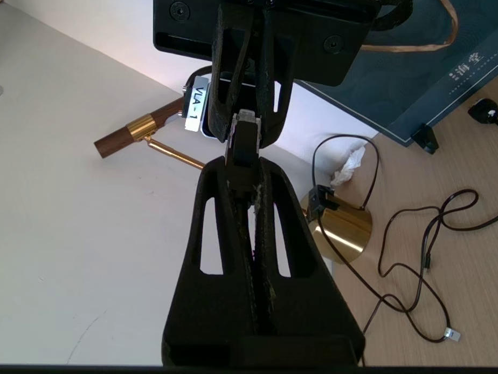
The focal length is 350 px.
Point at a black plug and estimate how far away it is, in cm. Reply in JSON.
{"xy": [482, 111], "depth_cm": 49.1}
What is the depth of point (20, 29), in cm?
74.3
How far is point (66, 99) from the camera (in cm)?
67.8
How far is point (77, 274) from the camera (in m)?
0.494
